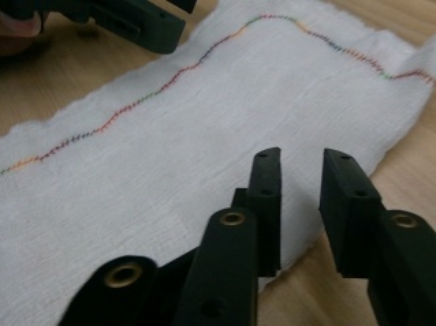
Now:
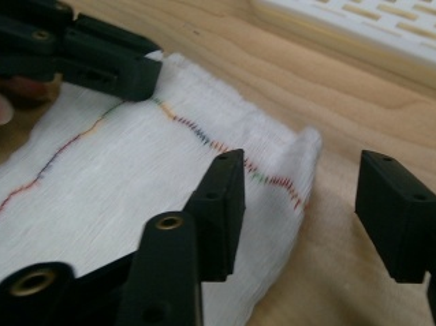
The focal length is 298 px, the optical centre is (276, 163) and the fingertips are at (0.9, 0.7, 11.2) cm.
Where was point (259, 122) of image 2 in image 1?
[386, 36]
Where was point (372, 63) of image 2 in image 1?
out of view
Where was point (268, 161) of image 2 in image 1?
[393, 65]
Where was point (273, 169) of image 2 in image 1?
[398, 70]
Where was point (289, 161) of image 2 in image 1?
[414, 60]
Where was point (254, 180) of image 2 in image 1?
[381, 76]
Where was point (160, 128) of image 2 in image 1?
[298, 37]
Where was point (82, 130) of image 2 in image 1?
[231, 32]
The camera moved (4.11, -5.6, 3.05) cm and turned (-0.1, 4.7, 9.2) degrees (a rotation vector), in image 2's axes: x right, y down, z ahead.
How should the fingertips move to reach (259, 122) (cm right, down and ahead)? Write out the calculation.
Match in image 1: (386, 36)
Lens distortion: small
Corrected for the turn = (386, 36) rotated by (0.1, -4.7, -9.2) degrees = (338, 25)
Shift in y = 25 - 122 = -97 px
Pixels from centre = 25 - 163 = -138 px
Depth = (focal length * move down - pixels from centre * move ahead) / shift = (298 * (-5.6) - (-138) * 3.05) / (-97) = (-1668.8 - (-420.9)) / (-97) = -1247.9 / (-97) = 12.9 cm
Right of the camera = (x - centre x) * depth / focal length = (259 - 276) * 12.9 / 298 = -0.7 cm
Down from the camera = (y - centre y) * depth / focal length = (122 - 163) * 12.9 / 298 = -1.8 cm
From the fingertips = (right, down, depth) - fingertips = (-0.7, -1.8, 12.9) - (0.9, 0.7, 11.2) = (-1.6, -2.5, 1.7) cm
Is that point where the fingertips would close? no
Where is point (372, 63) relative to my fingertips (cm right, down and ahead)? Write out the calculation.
Match in image 1: out of view, so can't triangulate
Estimated depth ≈ 15.3 cm
Right of the camera = (x - centre x) * depth / focal length = (372 - 276) * 15.3 / 298 = 4.9 cm
Down from the camera = (y - centre y) * depth / focal length = (63 - 163) * 15.3 / 298 = -5.1 cm
From the fingertips = (right, down, depth) - fingertips = (4.9, -5.1, 15.3) - (0.9, 0.7, 11.2) = (4.0, -5.8, 4.1) cm
Is that point where the fingertips would close? no
